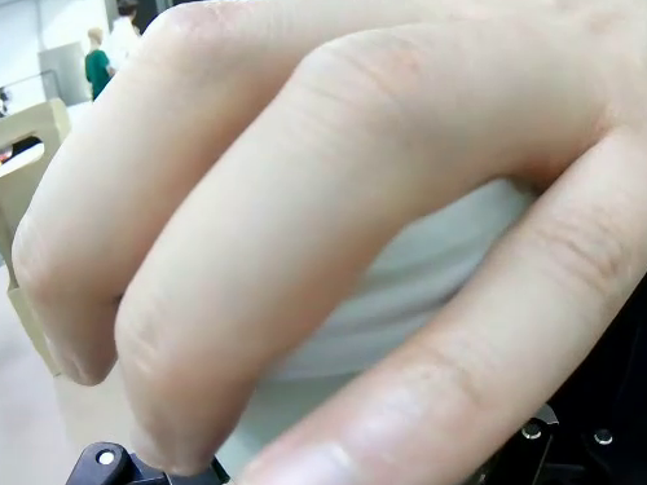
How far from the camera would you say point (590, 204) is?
6.2 centimetres
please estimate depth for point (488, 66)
6.1 centimetres
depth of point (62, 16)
495.8 centimetres
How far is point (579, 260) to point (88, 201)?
7.3 centimetres
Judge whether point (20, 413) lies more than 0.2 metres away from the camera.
yep
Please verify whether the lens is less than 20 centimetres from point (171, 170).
yep
